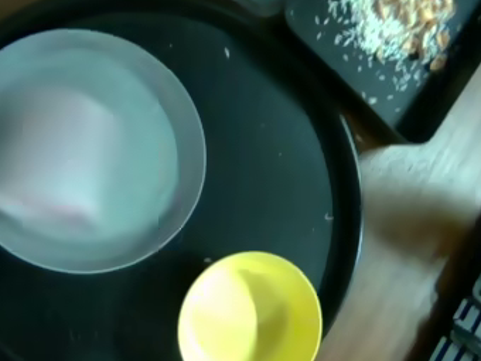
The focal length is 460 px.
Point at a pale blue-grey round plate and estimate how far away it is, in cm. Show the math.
Position in the image: (173, 121)
Endpoints: (77, 30), (77, 272)
Span in the image = 272 - 30 = 242 px
Real span ≈ 18.7 cm
Depth = focal length × real span / span in the image = 460 × 18.7 / 242 = 35.5 cm
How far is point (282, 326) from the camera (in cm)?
40.8
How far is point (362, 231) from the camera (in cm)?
42.6
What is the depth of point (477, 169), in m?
0.497
